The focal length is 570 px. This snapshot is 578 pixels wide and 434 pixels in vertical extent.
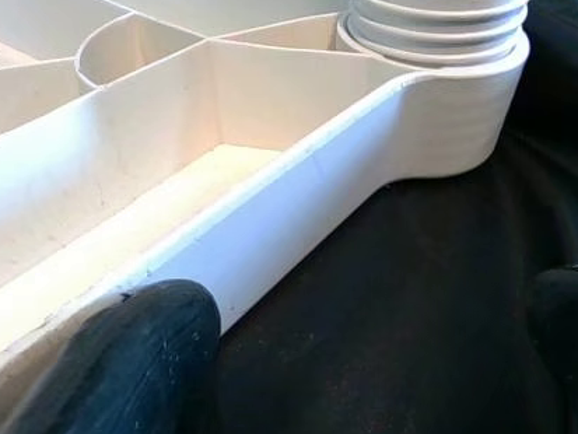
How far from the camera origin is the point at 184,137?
6.63 inches

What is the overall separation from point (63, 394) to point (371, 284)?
93 mm

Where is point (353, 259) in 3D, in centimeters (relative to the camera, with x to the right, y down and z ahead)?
(1.7, 1.1, 14.9)

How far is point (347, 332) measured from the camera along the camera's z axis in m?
0.130

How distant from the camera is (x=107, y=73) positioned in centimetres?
16.8

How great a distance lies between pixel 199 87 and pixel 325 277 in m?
0.066

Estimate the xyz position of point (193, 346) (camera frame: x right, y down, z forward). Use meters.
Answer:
(-0.014, 0.020, 0.086)

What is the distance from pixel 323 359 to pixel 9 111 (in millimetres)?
106

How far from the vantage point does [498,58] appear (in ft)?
0.506

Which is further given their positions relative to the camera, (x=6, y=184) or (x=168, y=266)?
(x=6, y=184)

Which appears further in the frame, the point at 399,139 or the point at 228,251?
the point at 399,139

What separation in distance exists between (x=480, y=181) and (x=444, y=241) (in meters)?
0.034

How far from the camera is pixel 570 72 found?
17.2cm

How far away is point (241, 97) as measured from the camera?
16.8cm

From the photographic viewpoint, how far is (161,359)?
0.075 m

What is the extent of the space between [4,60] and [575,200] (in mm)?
206

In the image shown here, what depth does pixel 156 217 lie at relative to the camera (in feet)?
0.526

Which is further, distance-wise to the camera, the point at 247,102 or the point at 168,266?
the point at 247,102

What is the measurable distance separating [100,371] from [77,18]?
168 millimetres

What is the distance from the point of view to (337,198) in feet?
0.436

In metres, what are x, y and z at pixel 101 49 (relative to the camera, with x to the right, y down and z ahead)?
(-0.053, -0.047, 0.166)
